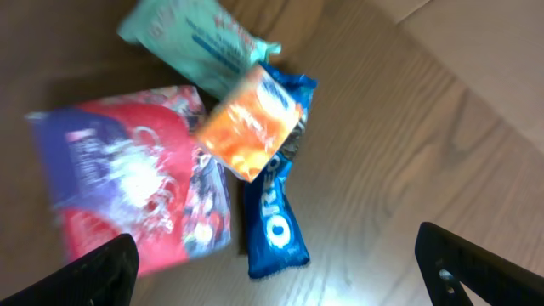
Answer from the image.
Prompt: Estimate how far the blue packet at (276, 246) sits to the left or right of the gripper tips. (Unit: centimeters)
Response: Right: 0.6 cm

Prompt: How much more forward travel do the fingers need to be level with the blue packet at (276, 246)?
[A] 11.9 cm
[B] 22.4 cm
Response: A

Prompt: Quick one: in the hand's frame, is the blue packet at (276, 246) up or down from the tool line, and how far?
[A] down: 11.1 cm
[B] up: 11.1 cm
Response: A

